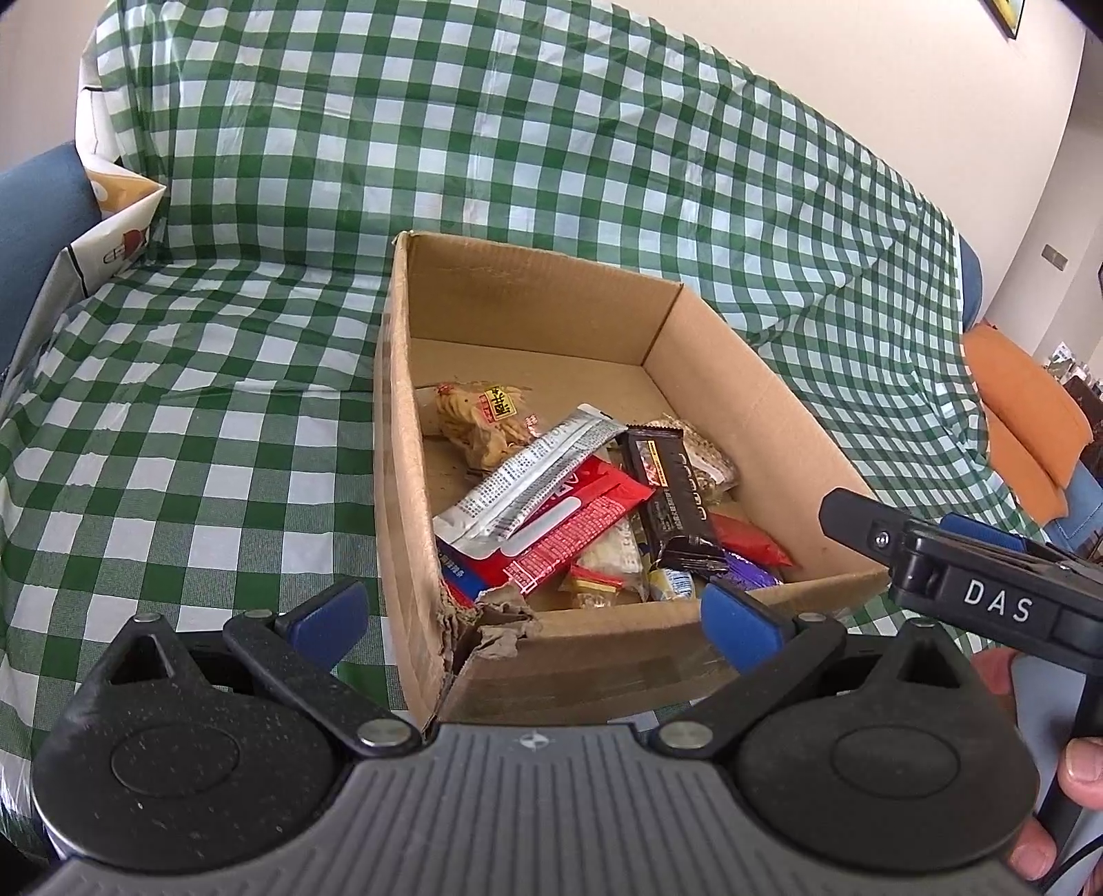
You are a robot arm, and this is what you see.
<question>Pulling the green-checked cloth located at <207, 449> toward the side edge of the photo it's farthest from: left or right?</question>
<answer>right</answer>
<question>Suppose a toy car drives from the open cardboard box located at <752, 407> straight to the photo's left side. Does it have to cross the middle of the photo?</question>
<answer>yes</answer>
